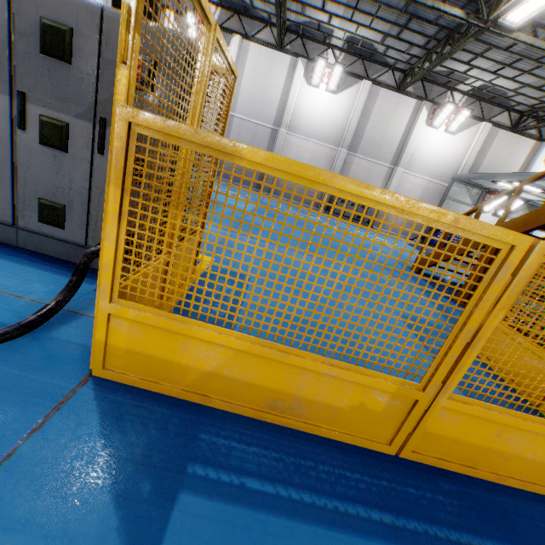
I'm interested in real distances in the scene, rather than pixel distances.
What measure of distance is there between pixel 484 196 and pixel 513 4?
1056 centimetres

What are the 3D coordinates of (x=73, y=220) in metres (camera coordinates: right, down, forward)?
(-1.92, -0.50, 2.63)

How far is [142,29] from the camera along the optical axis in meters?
2.11

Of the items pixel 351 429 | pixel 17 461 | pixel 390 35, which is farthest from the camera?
pixel 390 35

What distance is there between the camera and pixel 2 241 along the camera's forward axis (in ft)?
9.04

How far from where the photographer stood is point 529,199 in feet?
50.6

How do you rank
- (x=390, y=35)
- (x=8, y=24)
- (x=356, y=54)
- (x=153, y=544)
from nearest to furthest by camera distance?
(x=153, y=544)
(x=8, y=24)
(x=390, y=35)
(x=356, y=54)

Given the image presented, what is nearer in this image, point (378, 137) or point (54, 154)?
point (54, 154)

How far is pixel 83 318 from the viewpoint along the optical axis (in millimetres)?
2094

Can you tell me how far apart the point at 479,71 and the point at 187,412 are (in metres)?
20.1

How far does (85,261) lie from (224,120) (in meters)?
1.95

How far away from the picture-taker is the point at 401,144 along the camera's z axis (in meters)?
17.5

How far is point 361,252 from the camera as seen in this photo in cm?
845

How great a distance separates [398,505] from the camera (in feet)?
4.84

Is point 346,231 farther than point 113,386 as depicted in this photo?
No

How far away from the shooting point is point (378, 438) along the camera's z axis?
1.76 meters

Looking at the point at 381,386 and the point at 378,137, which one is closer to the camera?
the point at 381,386

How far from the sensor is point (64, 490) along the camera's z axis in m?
1.12

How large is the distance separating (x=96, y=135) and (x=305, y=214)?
40.2 feet

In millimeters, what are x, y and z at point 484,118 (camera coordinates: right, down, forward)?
(13072, -9457, 16766)

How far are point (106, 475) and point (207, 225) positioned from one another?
201 inches

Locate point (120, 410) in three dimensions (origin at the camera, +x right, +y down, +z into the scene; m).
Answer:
(-0.84, 0.76, 1.51)

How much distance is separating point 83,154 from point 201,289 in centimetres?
166
